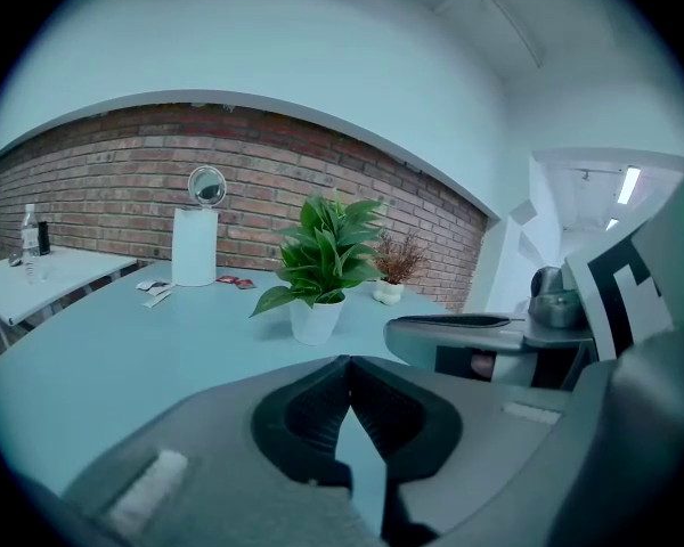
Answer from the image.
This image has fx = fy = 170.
[request] What distance is the plant seen at <320, 259> from the camera at, in m? Answer in JSON.
[reply] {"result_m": 0.244}
[request] Can you see whether pixel <300, 256> or pixel <312, 150> is farther from the camera? Answer in JSON.
[reply] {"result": "pixel <312, 150>"}
[request] i need the depth for pixel <385, 373>
Give it in m. Answer in JSON.
[reply] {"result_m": 0.080}
[request] Which is farther out, pixel <286, 374> or pixel <360, 176>? Answer in JSON.
[reply] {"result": "pixel <360, 176>"}
[request] Please report the distance between the lens and pixel <360, 156>. Give it in m. Answer in JSON.
[reply] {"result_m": 0.714}
[request] If I'm looking through this camera, how far away is pixel <391, 119>, in m? Answer in JSON.
[reply] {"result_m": 0.583}
